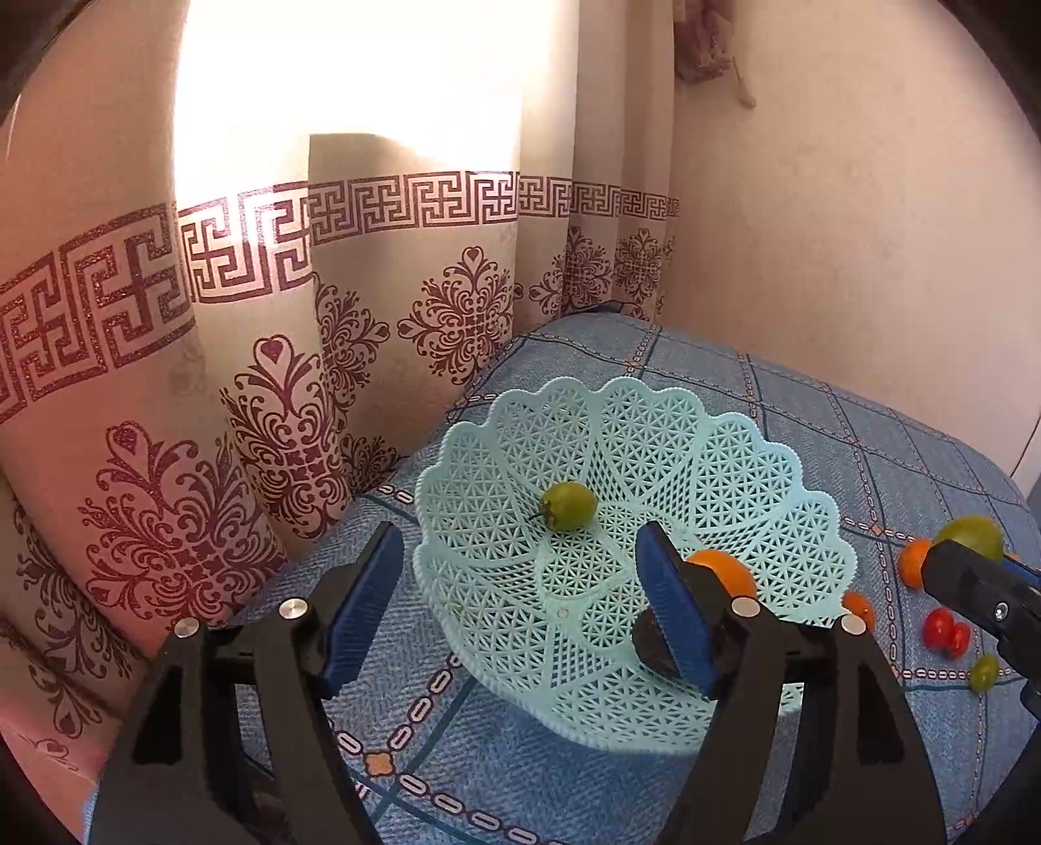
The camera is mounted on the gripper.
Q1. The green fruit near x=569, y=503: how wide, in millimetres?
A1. About 30mm.

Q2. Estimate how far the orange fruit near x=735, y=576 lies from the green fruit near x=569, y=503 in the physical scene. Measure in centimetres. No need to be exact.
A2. I get 10cm.

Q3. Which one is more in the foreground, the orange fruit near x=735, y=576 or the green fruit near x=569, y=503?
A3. The orange fruit is the nearer one.

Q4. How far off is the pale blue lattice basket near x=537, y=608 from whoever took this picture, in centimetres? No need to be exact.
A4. Its depth is about 18cm.

